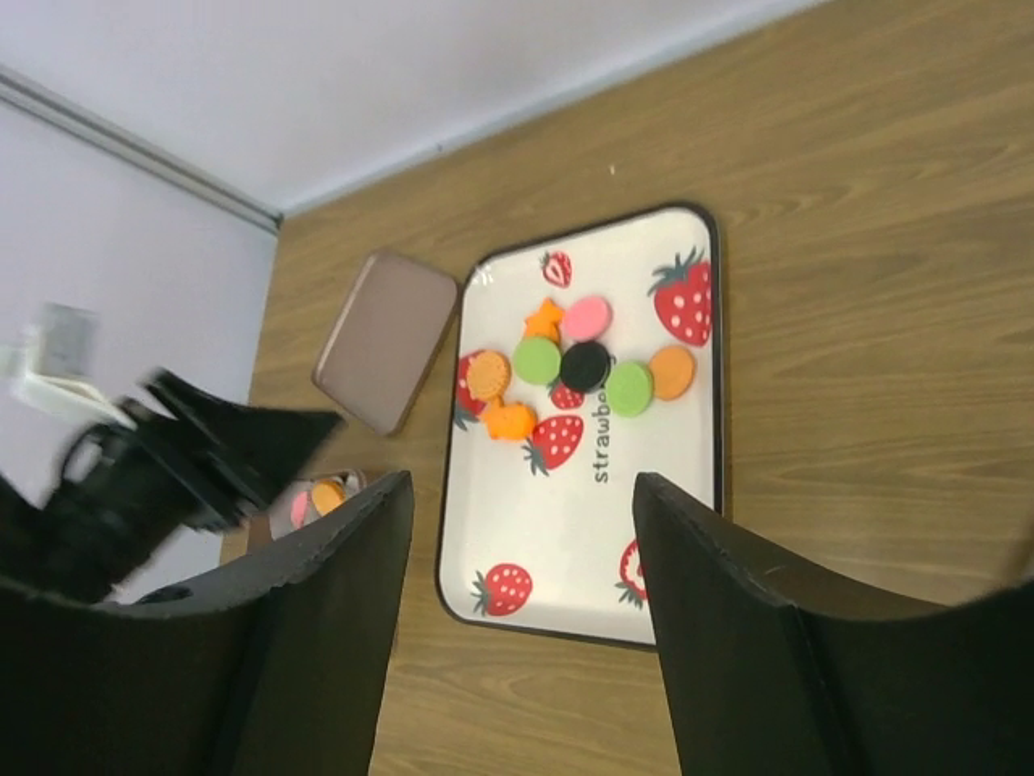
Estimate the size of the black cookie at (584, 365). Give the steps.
Physical size ≈ 4.3 cm
Opposite edges: (584, 341), (584, 392)
Size in the image = 392 - 341 = 51 px
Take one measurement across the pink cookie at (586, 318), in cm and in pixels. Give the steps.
Physical size ≈ 3.8 cm
Opposite edges: (586, 298), (586, 340)
Size in the image = 340 - 298 = 42 px
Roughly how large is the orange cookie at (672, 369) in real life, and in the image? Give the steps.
Physical size ≈ 4.0 cm
Opposite edges: (668, 345), (678, 395)
Size in the image = √((678 - 668)² + (395 - 345)²) = 51 px
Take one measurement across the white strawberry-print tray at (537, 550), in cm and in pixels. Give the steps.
Physical size ≈ 35.3 cm
Opposite edges: (570, 634), (608, 221)
Size in the image = √((608 - 570)² + (634 - 221)²) = 415 px
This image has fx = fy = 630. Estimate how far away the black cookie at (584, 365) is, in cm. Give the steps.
Distance = focal length · physical size / size in the image = 630 · 4.3 / 51 = 53.1 cm
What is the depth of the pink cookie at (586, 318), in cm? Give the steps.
Distance = focal length · physical size / size in the image = 630 · 3.8 / 42 = 57.0 cm
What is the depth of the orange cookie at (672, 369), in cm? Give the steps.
Distance = focal length · physical size / size in the image = 630 · 4.0 / 51 = 49.4 cm
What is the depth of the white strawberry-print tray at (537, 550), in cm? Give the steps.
Distance = focal length · physical size / size in the image = 630 · 35.3 / 415 = 53.6 cm
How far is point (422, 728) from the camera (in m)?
0.569
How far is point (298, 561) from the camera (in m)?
0.086
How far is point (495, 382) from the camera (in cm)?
59.1
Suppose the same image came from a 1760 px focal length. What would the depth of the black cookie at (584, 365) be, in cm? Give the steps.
Distance = focal length · physical size / size in the image = 1760 · 4.3 / 51 = 148.4 cm
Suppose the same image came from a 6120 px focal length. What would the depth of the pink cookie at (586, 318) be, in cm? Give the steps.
Distance = focal length · physical size / size in the image = 6120 · 3.8 / 42 = 553.7 cm
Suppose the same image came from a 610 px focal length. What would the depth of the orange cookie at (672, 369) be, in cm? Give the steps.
Distance = focal length · physical size / size in the image = 610 · 4.0 / 51 = 47.8 cm
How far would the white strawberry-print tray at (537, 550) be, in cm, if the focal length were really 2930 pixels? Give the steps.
Distance = focal length · physical size / size in the image = 2930 · 35.3 / 415 = 249.2 cm
